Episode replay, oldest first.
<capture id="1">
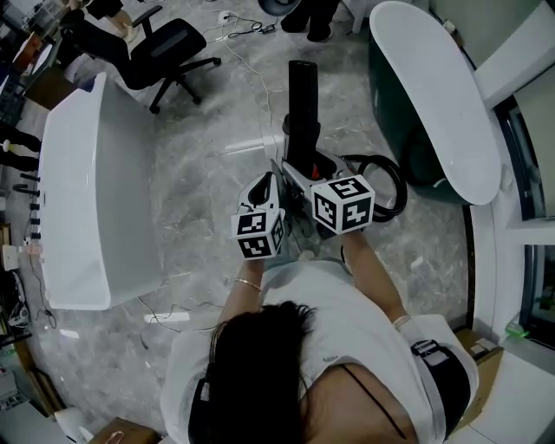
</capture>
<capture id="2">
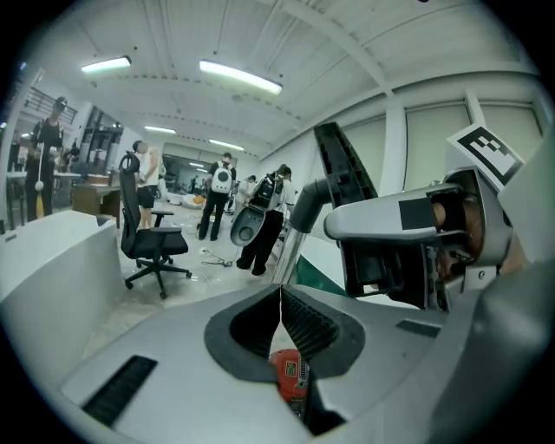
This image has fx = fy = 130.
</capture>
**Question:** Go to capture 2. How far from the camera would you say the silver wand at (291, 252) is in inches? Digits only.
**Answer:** 7.8

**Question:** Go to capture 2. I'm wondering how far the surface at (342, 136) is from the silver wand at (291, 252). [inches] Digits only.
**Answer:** 7.8

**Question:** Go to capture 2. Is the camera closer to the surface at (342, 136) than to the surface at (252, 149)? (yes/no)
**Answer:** yes

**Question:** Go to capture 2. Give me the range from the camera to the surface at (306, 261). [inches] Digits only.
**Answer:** 40.2

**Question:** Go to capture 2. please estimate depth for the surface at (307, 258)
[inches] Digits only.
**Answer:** 40.5

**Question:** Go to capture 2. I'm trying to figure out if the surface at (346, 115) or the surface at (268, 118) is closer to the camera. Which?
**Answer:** surface at (346, 115)

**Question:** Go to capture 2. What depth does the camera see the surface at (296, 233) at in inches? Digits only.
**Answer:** 7.6

